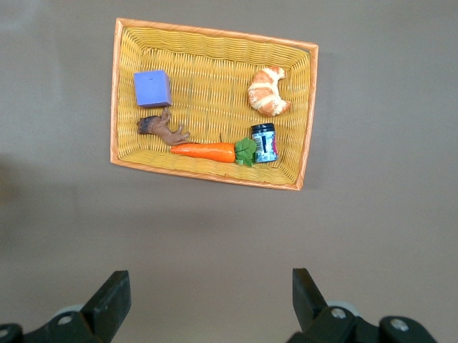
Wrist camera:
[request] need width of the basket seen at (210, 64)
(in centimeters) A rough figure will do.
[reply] 39
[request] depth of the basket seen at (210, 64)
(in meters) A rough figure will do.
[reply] 0.59
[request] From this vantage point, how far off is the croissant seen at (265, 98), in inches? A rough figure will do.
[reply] 22
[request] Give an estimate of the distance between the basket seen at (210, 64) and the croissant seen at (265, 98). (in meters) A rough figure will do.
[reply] 0.14
